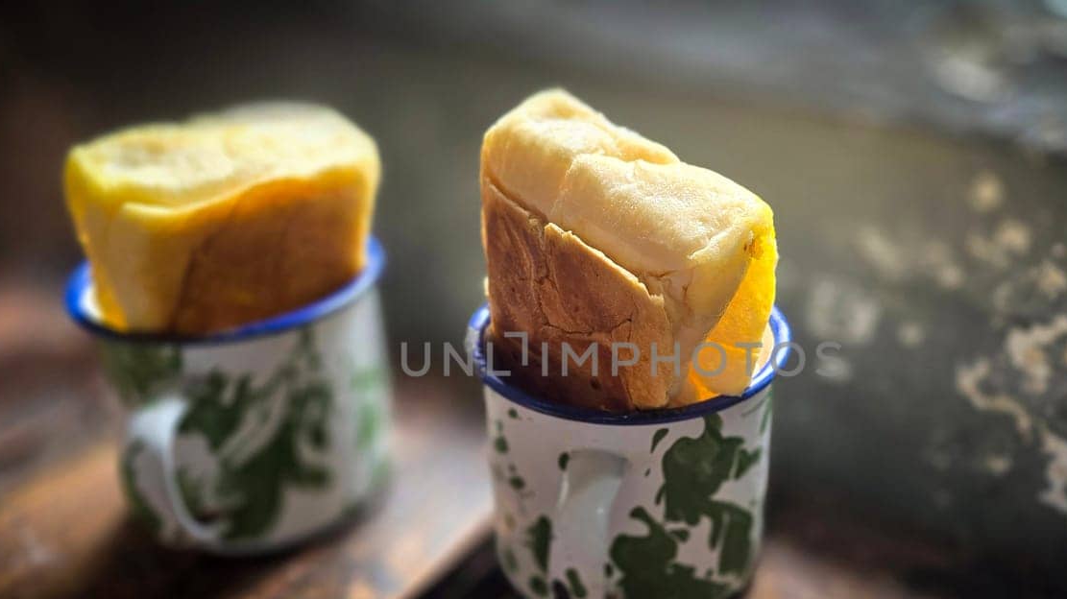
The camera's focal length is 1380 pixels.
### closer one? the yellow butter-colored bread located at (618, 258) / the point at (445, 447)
yellow butter-colored bread located at (618, 258)

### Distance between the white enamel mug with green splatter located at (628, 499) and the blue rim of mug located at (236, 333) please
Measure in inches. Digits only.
4.9

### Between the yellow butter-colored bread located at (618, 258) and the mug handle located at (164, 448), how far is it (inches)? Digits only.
5.8

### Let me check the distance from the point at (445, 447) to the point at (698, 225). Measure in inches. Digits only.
7.5

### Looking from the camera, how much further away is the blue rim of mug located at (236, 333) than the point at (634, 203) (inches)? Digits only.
2.5

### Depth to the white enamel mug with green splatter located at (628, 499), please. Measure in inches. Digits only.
14.3

